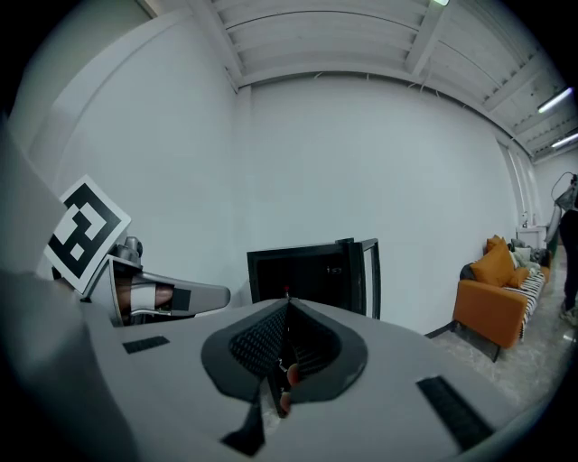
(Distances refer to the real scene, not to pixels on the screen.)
### Measure how far the spot at column 250, row 211 and the spot at column 259, row 244 are from each other. A rough figure will do.
About 252 millimeters

### Report the depth value at the spot at column 250, row 211. A rough figure will do.
About 964 millimeters

### I'd like the distance from the camera to the spot at column 321, row 174. A rough figure will do.
About 902 millimeters

### What is the depth value of the spot at column 302, row 197? A rough figure will do.
About 915 millimeters

### In this picture, how far from the camera is the spot at column 285, row 212? A rough figure will do.
About 926 millimeters

